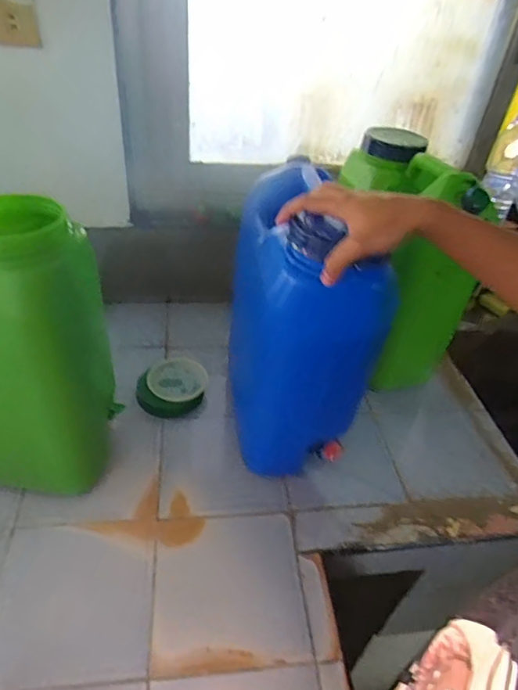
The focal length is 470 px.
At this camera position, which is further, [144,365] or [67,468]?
[144,365]

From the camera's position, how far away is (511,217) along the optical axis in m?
1.12

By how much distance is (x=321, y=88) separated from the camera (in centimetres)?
108.3

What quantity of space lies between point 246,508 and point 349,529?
0.16 meters

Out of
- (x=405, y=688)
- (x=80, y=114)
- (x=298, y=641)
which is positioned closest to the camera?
(x=405, y=688)

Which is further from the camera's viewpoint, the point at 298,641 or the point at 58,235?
the point at 298,641

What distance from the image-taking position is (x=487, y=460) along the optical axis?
84.4 cm

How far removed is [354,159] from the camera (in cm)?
88.0

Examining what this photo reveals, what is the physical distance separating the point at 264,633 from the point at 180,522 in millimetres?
191

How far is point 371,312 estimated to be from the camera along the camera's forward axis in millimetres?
577

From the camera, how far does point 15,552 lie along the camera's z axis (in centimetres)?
64.0

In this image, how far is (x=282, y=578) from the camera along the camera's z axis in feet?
2.15

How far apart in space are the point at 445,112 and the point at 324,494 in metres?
0.85

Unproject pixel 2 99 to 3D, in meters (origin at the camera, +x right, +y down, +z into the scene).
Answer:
(-0.457, -0.438, 0.841)

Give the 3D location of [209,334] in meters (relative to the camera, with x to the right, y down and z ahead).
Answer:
(-0.111, -0.024, 1.051)

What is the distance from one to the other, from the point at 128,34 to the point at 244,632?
37.94 inches

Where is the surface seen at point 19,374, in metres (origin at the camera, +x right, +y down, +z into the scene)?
(-0.284, 0.035, 0.559)

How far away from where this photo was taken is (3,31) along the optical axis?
76.4 centimetres

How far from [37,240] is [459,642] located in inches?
21.66

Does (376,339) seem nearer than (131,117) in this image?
Yes

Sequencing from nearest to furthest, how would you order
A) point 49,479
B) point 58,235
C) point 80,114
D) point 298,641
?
point 58,235
point 298,641
point 49,479
point 80,114

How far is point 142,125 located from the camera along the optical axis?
3.010 feet

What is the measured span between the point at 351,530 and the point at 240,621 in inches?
8.24
